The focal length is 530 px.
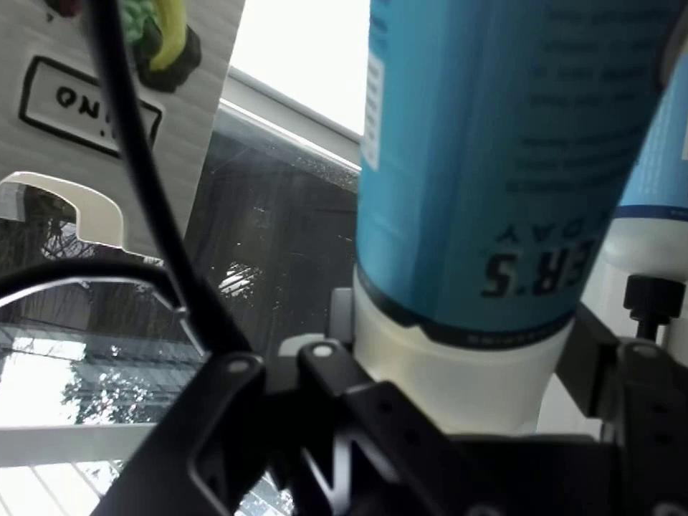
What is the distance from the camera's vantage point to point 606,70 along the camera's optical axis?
0.079 m

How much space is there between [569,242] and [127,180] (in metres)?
0.209

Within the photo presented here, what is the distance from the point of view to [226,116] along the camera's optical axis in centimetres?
50.7

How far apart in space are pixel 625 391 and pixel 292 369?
6.9 centimetres

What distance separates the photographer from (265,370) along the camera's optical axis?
0.378 ft

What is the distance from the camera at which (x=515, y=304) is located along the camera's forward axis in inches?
4.32

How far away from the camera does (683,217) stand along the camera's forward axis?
0.252 m

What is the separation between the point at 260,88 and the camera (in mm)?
489

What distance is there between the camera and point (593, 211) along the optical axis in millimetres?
98

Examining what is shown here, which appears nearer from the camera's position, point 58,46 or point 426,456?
point 426,456

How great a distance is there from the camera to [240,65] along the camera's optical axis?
1.465 feet

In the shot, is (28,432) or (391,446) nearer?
(391,446)

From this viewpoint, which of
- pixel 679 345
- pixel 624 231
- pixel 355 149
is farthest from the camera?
pixel 355 149

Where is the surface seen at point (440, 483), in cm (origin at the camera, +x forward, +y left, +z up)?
(7.4, -1.4, -3.2)

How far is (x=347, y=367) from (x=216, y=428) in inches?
1.25

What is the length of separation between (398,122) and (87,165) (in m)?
0.188

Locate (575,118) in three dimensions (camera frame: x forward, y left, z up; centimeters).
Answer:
(8.4, -3.7, 2.2)

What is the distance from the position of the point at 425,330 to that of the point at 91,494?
30.3cm

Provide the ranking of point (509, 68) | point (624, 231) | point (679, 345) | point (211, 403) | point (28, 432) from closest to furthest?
1. point (509, 68)
2. point (211, 403)
3. point (624, 231)
4. point (28, 432)
5. point (679, 345)

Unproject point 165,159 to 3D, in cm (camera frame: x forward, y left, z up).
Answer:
(26.0, 8.8, 4.9)

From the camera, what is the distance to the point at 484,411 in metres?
0.135

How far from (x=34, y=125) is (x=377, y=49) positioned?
0.184 metres

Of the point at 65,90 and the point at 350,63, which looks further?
the point at 350,63
